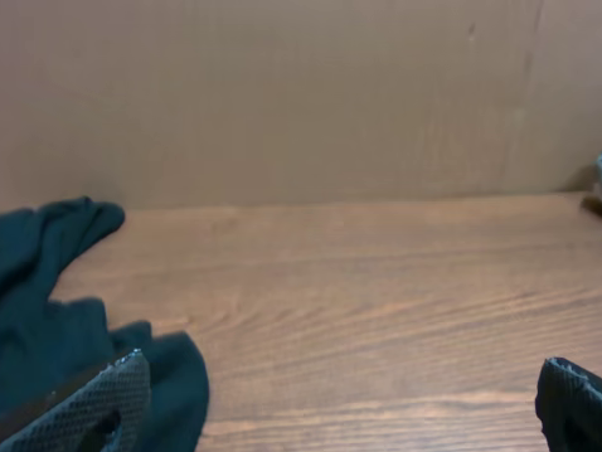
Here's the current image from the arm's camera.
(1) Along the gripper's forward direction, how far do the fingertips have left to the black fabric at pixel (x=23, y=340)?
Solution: 19 centimeters
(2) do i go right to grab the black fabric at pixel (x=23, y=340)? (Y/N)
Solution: N
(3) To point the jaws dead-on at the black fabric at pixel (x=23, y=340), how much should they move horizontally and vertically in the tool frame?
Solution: left by 26 centimeters, then down by 16 centimeters
